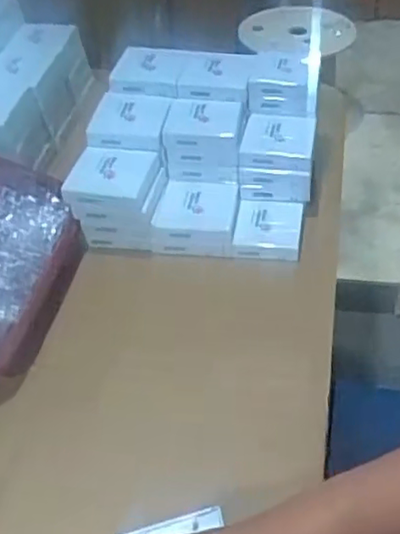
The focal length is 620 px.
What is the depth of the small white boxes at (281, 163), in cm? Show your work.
Edges: (277, 115), (277, 200)
Physical size ~ 10.4 cm
Size in the image = 200 - 115 = 85 px
Distance = focal length * physical size / size in the image = 620 * 10.4 / 85 = 75.9 cm
